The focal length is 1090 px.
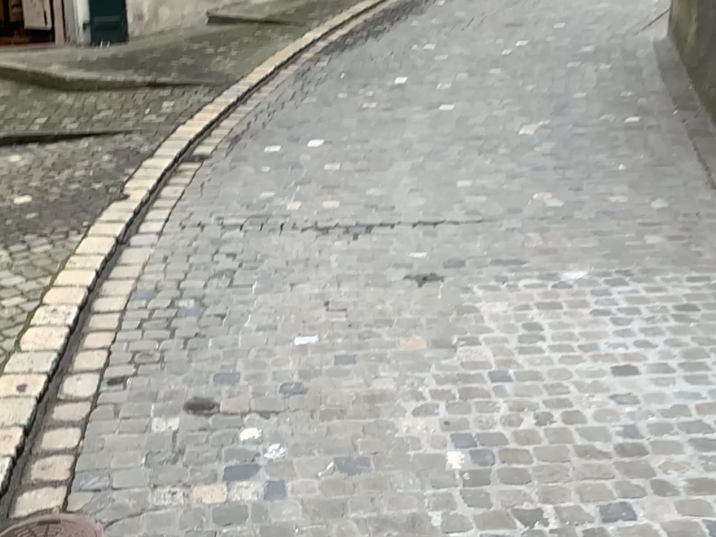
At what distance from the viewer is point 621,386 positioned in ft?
11.8

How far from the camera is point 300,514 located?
2904 millimetres

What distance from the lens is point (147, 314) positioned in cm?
427

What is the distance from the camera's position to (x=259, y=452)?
10.6 ft

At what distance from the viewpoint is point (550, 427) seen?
3.33m

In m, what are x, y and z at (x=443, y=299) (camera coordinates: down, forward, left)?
(0.12, 4.36, -0.34)

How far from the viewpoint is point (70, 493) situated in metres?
3.02

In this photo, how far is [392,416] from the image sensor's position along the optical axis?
3423 mm

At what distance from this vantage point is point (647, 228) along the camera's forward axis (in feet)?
16.8

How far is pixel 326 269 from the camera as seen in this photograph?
473cm
